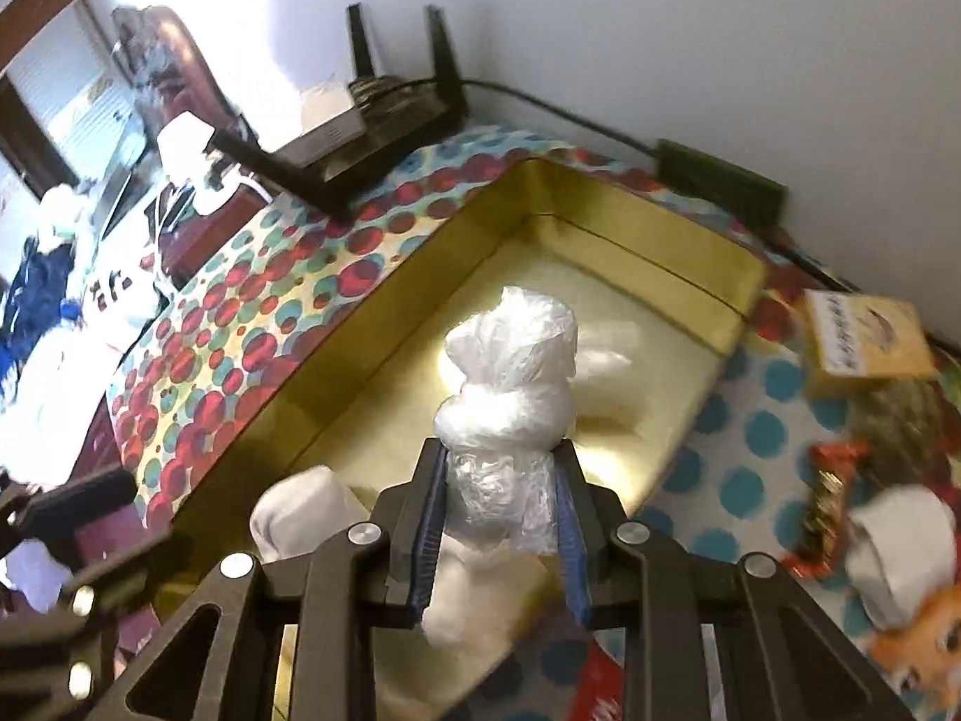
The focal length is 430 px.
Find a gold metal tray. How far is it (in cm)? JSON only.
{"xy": [551, 228], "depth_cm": 26.3}
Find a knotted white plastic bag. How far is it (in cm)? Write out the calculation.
Location: (512, 411)
Endpoints: (487, 544), (522, 288)
Size in pixels = √((522 − 487)² + (544 − 288)²) = 258 px
Real size ≈ 7.3 cm
Distance = focal length × real size ÷ size in pixels = 430 × 7.3 ÷ 258 = 12.2 cm
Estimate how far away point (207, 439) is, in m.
0.240
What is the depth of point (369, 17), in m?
0.340
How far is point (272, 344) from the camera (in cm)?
26.9
